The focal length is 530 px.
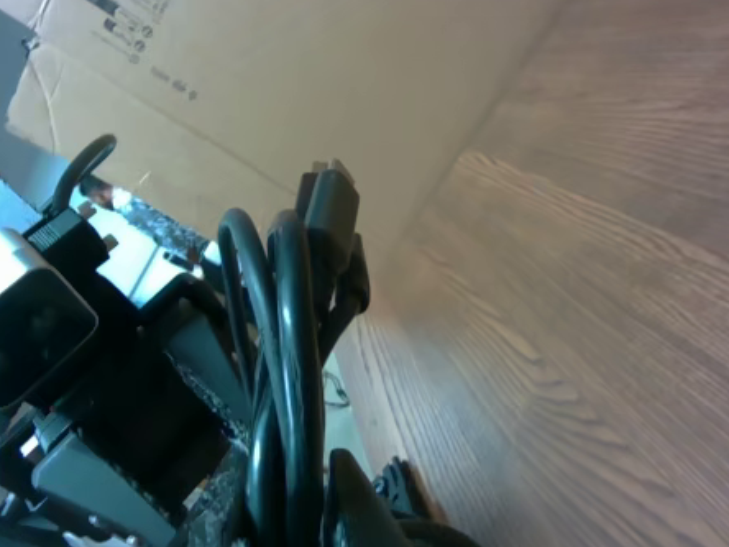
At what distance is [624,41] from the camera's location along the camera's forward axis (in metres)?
0.716

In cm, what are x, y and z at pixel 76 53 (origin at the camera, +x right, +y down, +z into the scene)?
(-44.9, -34.3, 78.5)

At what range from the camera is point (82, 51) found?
787mm

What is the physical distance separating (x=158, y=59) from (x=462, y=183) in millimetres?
527

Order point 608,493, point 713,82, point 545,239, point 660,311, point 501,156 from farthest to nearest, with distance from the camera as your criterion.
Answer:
1. point 501,156
2. point 545,239
3. point 713,82
4. point 660,311
5. point 608,493

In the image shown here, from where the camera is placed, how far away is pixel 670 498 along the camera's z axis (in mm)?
398

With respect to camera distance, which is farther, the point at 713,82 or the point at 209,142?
the point at 209,142

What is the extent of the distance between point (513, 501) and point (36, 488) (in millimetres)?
441

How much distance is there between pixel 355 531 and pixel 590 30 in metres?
0.884

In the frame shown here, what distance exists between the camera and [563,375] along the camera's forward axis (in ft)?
1.734

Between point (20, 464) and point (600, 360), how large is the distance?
0.468m

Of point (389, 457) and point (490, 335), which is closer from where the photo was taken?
point (490, 335)

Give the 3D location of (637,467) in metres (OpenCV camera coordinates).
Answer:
(0.206, 0.148, 0.427)

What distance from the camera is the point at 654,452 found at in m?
0.422

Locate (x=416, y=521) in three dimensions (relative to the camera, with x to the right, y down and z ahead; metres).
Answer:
(0.047, 0.232, 0.504)

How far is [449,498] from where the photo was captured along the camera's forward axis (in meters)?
0.569

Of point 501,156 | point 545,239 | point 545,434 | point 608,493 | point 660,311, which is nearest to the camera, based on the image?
point 608,493

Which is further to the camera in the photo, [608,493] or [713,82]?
[713,82]

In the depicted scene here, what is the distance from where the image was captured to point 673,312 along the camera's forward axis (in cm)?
46.8

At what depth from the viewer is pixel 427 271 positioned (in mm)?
847

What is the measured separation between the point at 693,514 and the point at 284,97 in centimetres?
75.9

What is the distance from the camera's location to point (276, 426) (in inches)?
3.08

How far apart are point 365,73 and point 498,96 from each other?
0.233 metres
